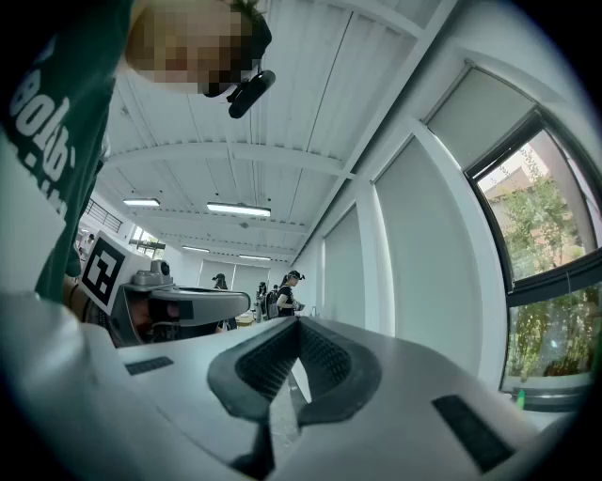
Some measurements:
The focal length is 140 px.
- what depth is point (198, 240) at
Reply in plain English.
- The depth is 13 ft.
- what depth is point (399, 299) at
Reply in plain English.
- The depth is 3 ft.
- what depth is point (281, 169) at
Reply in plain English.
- The depth is 6 ft.
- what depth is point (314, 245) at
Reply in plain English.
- The depth is 10 ft.
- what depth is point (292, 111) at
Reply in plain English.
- The depth is 4 ft.
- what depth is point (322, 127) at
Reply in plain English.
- The depth is 4 ft.
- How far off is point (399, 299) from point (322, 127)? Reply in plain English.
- approx 6 ft
